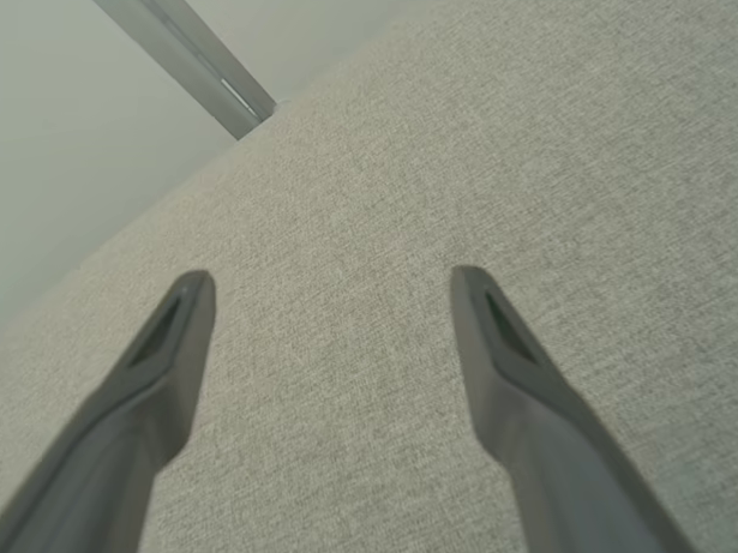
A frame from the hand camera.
> Is the point at (6,263) farther from the camera than the point at (593,143), or is it the other way around?
the point at (6,263)
> Is the point at (639,415) farther from the camera than the point at (221,193), or is it the other way around?
the point at (221,193)
> Is the point at (375,305) farther from the camera than the point at (725,365), or is it the other way around?
the point at (375,305)
